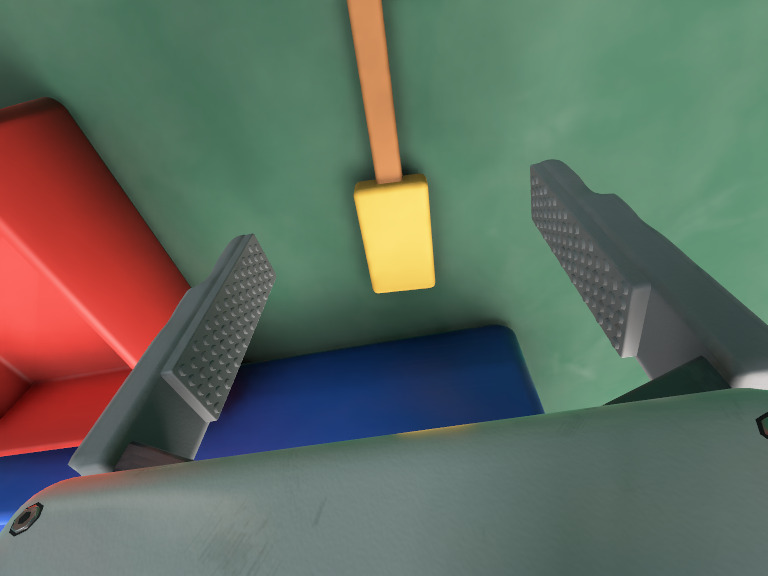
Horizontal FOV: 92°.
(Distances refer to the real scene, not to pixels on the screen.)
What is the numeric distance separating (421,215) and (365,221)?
26 mm

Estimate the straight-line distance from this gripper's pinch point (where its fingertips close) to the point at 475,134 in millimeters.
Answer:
61

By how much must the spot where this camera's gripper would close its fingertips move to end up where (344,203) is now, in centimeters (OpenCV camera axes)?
(-2.2, -1.8, 4.1)

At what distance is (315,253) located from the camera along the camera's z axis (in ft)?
0.666

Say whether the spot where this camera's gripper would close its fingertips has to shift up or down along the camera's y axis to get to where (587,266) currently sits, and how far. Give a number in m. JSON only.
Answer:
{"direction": "down", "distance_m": 0.018}

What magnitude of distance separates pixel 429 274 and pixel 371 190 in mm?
54

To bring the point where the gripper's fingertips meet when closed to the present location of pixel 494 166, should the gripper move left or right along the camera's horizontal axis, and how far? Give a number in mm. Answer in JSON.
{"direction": "right", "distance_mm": 49}

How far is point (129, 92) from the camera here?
0.511ft

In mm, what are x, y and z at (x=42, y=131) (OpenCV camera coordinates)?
(-134, -61, 146)

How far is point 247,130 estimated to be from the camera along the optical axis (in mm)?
164

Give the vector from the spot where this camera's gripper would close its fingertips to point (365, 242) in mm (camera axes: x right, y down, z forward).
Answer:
(-11, 2, 38)

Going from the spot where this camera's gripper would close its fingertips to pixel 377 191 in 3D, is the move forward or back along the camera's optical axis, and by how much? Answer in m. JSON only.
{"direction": "forward", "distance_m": 0.022}

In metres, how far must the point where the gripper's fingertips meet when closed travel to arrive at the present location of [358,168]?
0.046

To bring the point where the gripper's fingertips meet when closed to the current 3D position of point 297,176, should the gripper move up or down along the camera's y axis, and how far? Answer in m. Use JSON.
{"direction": "up", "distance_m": 0.029}

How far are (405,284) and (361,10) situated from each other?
118mm

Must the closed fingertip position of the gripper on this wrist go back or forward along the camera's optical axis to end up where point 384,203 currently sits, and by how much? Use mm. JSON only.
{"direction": "forward", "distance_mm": 25}

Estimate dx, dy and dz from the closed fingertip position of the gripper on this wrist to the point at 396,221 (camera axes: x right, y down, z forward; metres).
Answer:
(0.004, -0.007, 0.031)

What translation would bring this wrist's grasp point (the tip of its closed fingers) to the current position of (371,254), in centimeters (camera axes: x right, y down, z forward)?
(-0.9, 0.7, 4.2)

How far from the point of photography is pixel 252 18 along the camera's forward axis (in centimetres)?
14.0

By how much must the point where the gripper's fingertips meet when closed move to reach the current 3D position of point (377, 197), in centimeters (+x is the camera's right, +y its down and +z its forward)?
(-0.5, -1.7, 2.4)
